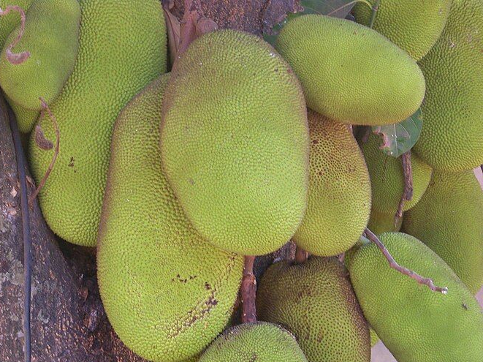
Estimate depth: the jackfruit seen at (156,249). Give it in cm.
approx. 120.8 centimeters
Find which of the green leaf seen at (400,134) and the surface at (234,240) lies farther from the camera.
the green leaf seen at (400,134)
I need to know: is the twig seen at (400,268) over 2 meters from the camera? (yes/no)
no
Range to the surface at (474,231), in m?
approx. 1.720 meters
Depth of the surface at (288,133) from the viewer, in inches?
approx. 45.7 inches
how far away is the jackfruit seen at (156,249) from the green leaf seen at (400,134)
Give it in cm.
approx. 48.3 centimeters
